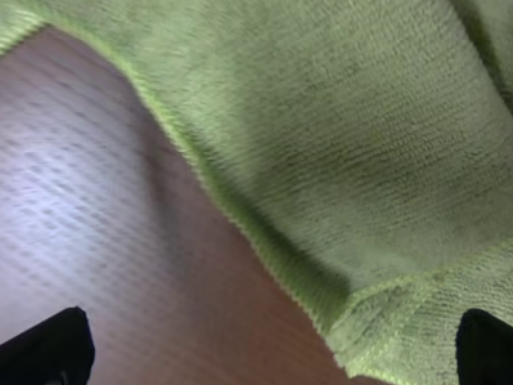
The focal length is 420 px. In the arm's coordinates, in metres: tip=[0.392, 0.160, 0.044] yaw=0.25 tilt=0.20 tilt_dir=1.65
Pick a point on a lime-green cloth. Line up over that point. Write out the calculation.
Lime-green cloth: pixel (415, 107)
Going straight down, the gripper lands at: (262, 249)
Offset right in the picture ~ 0.049 m
Offset up in the picture ~ 0.050 m
Picture right, in the arm's axes = (cos(yaw), sin(yaw)) = (cos(0.25), sin(0.25)) = (0.969, 0.247)
Picture up, in the arm's axes = (-sin(yaw), cos(yaw)) = (-0.247, 0.969)
Move = offset right * picture right + offset up * picture up = 0.049 * (0.969, 0.247) + 0.050 * (-0.247, 0.969) = (0.035, 0.061) m
New position = tip + move = (0.392, 0.160) + (0.035, 0.061) = (0.427, 0.221) m
Distance to move = sqrt(0.035**2 + 0.061**2) = 0.070 m
Lined up before moving (within 0.02 m)? 0.070 >= 0.02, so no
